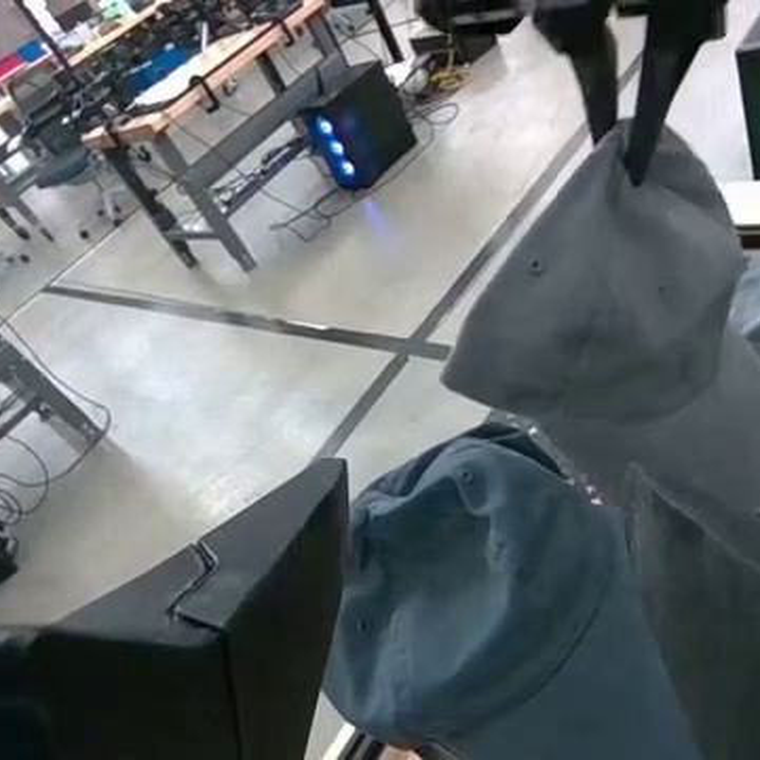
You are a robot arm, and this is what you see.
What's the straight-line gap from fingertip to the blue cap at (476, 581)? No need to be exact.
26 cm.

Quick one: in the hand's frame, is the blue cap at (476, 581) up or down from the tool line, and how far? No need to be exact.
16 cm down.

